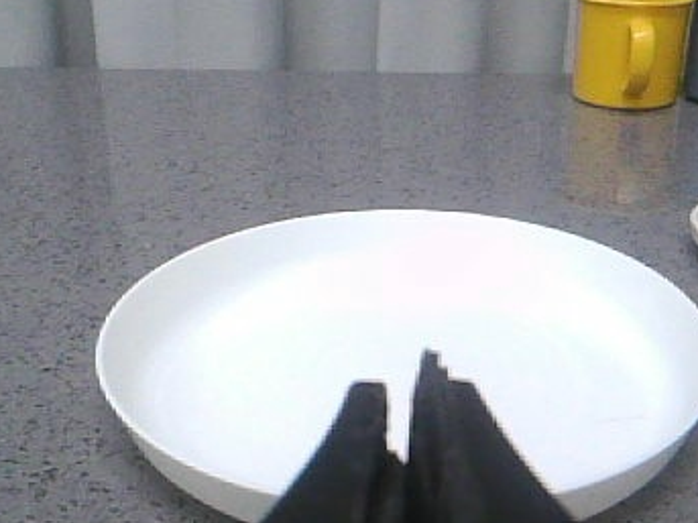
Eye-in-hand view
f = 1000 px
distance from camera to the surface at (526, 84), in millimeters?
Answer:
About 676 mm.
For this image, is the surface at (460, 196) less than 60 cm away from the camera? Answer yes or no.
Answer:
Yes.
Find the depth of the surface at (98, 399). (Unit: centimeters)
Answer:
About 30.8 cm.
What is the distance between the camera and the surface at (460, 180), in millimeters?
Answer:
About 492 mm.
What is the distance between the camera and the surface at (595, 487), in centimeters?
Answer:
About 23.2 cm.
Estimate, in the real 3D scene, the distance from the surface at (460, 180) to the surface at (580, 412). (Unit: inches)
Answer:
About 8.5 in.
